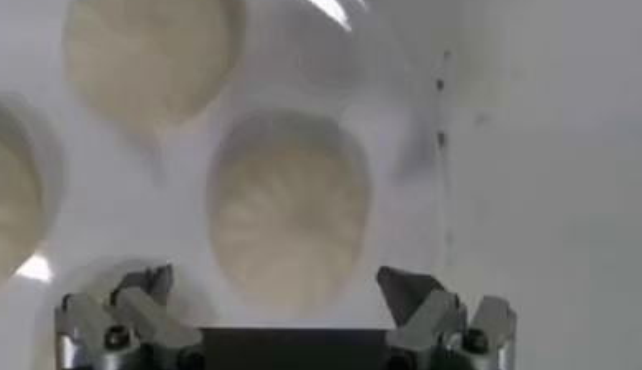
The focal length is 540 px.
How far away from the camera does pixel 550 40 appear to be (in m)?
0.31

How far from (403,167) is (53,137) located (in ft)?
0.58

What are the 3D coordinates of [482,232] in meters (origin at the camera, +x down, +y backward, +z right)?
(0.025, -0.310, 0.087)

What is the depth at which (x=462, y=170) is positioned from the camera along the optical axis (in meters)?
0.30

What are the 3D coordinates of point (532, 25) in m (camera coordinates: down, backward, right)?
(-0.088, -0.307, 0.115)

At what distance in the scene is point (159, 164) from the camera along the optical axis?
256mm

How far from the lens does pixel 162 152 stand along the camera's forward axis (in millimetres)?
256

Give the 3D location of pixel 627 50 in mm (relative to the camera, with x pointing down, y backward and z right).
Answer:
(-77, -324, 172)

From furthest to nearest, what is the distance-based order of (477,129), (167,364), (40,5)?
(477,129), (40,5), (167,364)

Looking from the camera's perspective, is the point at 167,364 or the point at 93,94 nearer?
the point at 167,364

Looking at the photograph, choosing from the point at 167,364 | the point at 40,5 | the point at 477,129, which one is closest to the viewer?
the point at 167,364

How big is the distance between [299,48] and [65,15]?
11.4 centimetres

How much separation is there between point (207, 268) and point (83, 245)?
0.06 metres

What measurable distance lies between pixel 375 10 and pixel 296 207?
11.0 cm

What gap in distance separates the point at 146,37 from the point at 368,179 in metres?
0.13

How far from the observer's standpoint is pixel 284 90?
0.27m

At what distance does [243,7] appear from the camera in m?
0.26

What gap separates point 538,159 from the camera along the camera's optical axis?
315mm

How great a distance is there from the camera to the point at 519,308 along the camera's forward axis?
0.32 metres

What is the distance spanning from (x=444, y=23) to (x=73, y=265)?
226 millimetres

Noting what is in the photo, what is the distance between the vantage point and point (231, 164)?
10.47 inches

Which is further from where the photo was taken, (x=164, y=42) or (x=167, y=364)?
(x=164, y=42)
